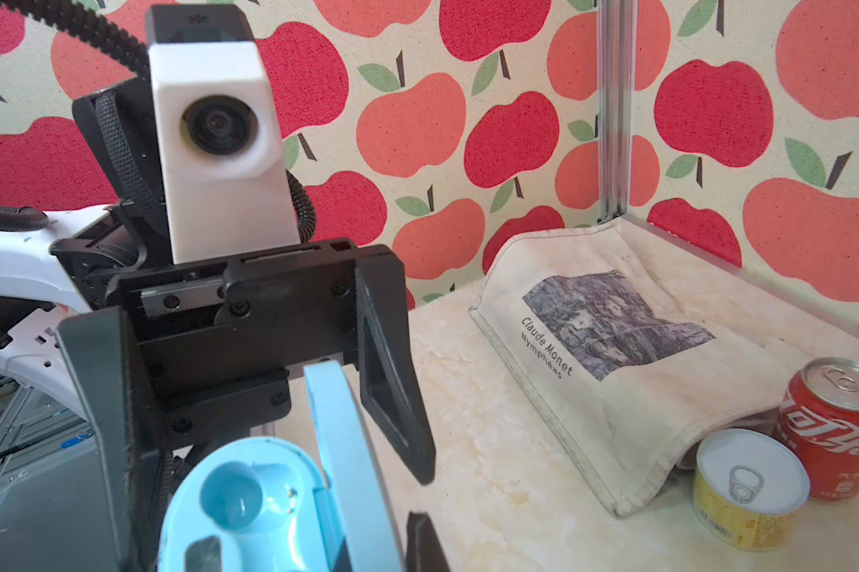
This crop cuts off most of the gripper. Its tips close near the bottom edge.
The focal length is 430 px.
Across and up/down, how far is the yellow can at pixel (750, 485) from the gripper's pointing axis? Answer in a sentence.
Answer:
The in-plane displacement from the gripper axis to the yellow can at pixel (750, 485) amounts to 30.5 cm right and 20.5 cm down.
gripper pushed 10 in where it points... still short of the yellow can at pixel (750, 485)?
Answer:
no
